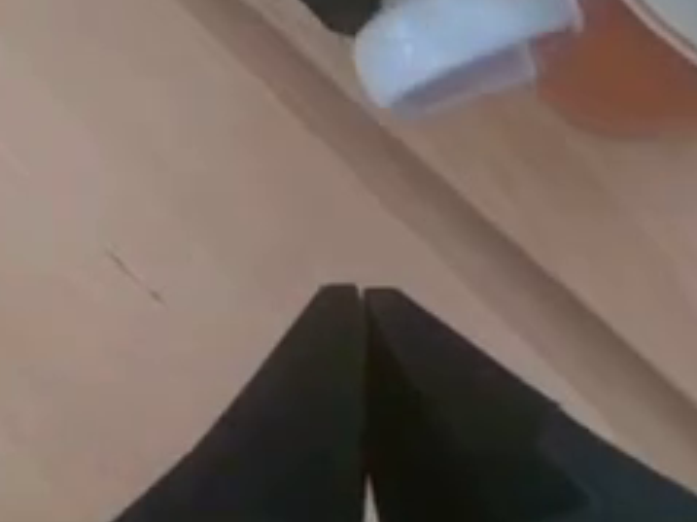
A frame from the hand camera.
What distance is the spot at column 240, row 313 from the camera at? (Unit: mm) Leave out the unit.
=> 305
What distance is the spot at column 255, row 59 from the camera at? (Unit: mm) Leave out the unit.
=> 305
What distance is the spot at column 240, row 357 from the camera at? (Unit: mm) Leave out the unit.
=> 305
